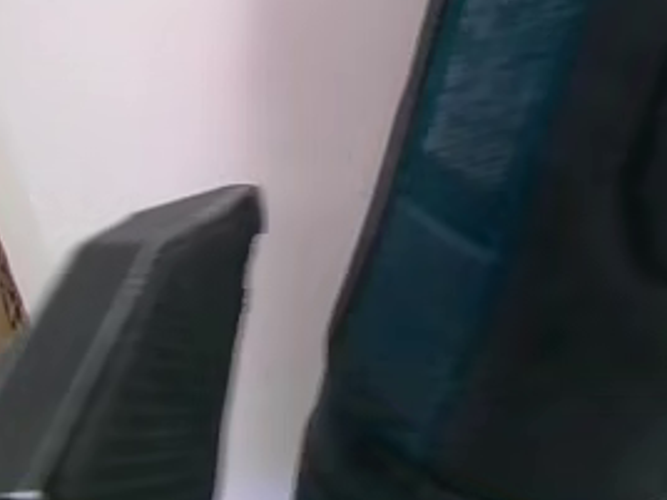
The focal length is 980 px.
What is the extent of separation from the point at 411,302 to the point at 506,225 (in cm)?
1.3

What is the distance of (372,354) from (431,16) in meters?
0.032

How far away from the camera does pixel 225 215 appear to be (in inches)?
3.66

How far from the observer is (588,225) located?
7.9 centimetres

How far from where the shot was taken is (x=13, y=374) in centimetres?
7.1

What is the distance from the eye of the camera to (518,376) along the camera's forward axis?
86 mm

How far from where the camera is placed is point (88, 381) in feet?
0.228

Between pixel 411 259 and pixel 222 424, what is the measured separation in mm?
24

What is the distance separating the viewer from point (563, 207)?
0.259 feet

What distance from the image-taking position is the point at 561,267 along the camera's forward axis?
0.081m

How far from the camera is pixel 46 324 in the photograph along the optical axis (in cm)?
7.4

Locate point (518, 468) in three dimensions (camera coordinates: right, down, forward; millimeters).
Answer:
(17, 20, 88)

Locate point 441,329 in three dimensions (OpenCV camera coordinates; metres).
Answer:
(0.010, 0.007, 0.087)

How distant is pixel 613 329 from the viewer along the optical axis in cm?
8.4

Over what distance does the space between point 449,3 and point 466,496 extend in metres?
0.044

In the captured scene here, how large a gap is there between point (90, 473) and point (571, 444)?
0.043 meters

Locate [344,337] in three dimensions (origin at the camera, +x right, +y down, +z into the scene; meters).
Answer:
(0.001, 0.008, 0.097)
